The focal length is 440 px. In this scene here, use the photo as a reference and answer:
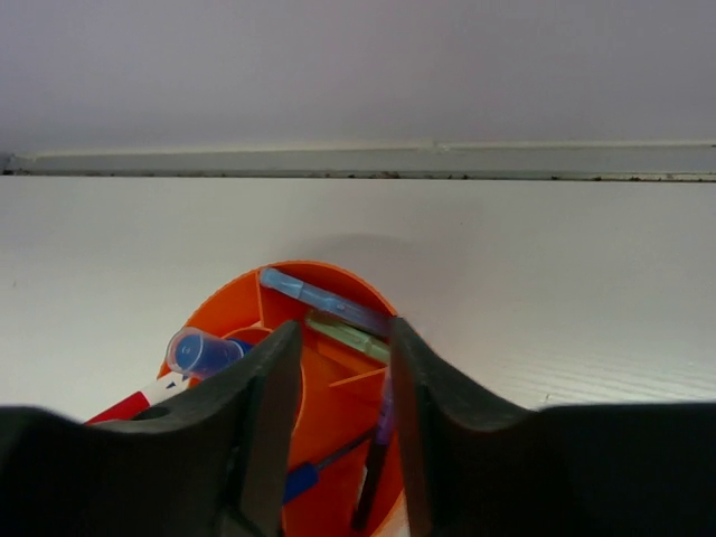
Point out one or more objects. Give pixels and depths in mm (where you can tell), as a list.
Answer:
- pale green pen [350, 335]: 228 mm
- blue-capped clear bottle [201, 354]
- metal rail [358, 161]: 373 mm
- light blue pen [319, 295]: 223 mm
- dark blue pen [300, 481]: 184 mm

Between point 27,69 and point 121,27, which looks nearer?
point 121,27

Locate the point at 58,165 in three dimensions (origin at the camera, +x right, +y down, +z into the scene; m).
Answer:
(-0.376, -0.133, 0.545)

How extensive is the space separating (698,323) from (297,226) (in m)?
0.277

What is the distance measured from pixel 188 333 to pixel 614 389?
223 millimetres

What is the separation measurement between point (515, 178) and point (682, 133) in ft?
0.338

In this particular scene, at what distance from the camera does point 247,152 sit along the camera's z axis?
1.393 feet

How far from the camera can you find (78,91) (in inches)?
15.78

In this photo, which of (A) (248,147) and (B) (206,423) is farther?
(A) (248,147)

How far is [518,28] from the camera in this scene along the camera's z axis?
0.237 metres

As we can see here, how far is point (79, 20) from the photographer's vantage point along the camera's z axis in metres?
0.315

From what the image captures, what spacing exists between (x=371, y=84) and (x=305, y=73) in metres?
0.048

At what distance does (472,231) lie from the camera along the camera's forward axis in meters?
0.310

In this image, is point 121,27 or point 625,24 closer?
point 625,24

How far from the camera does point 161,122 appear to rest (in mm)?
415

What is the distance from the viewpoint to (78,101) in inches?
16.43

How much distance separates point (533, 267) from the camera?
0.932 feet

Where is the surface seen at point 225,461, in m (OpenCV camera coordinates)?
(-0.021, 0.029, 0.067)
